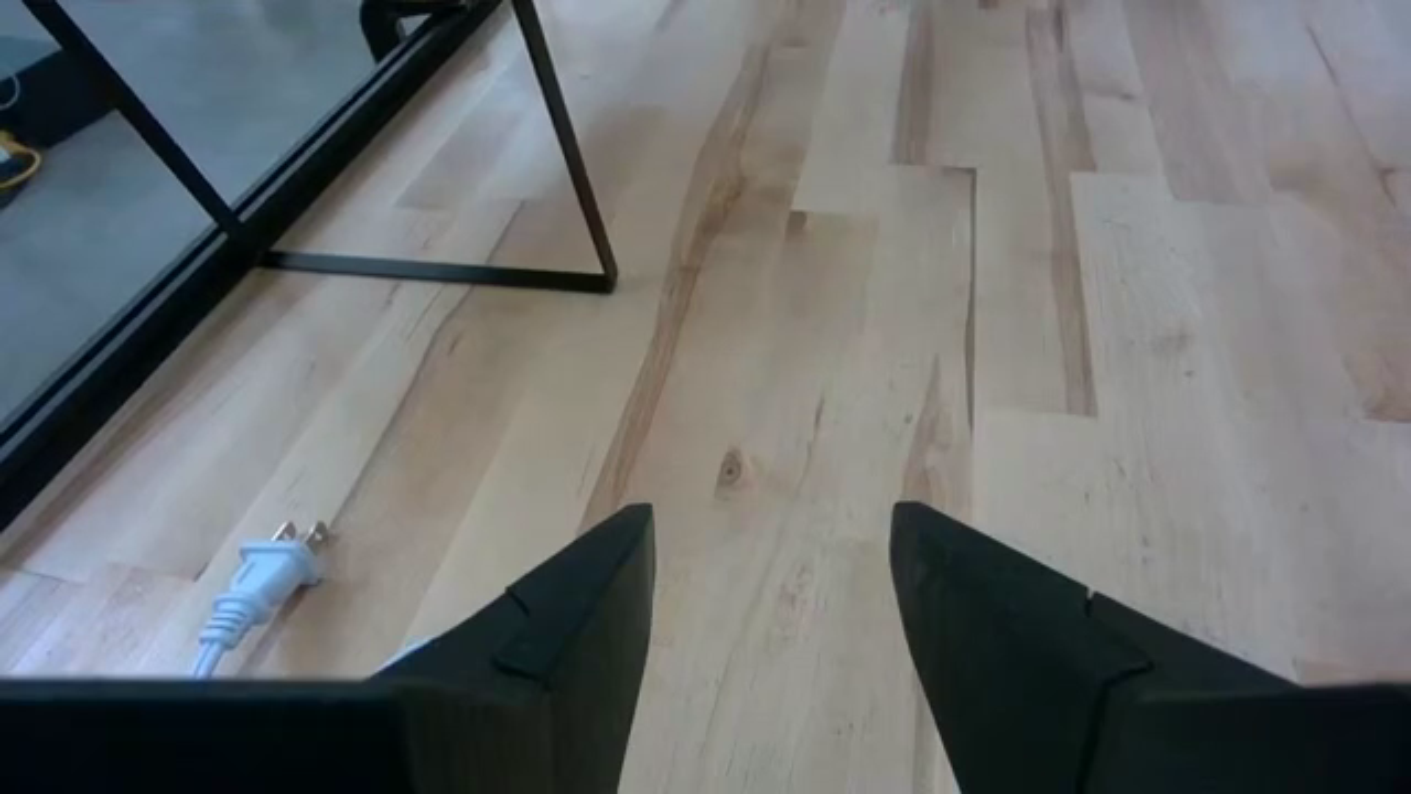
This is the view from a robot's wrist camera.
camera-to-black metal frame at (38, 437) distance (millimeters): 286
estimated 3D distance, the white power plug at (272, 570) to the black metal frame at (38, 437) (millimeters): 146
